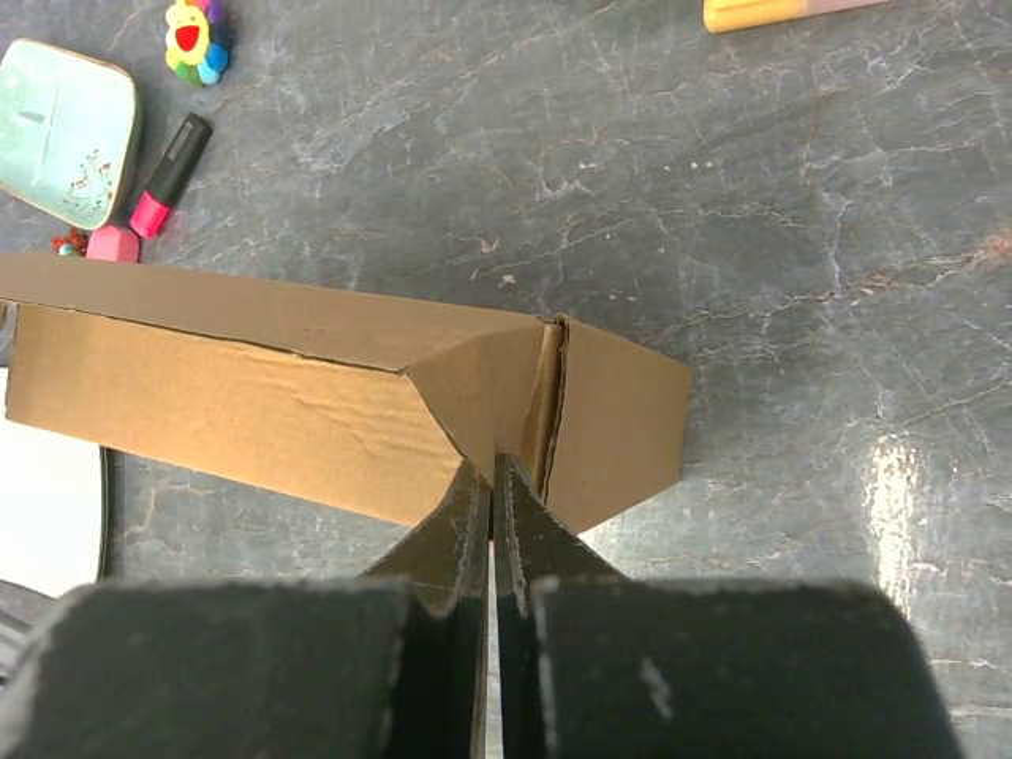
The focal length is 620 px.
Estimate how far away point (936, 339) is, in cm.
26.7
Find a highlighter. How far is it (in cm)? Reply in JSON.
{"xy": [166, 185], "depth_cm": 48.4}
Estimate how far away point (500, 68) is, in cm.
36.2
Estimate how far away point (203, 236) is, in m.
0.485
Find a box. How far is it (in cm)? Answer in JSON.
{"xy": [339, 399], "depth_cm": 17.5}
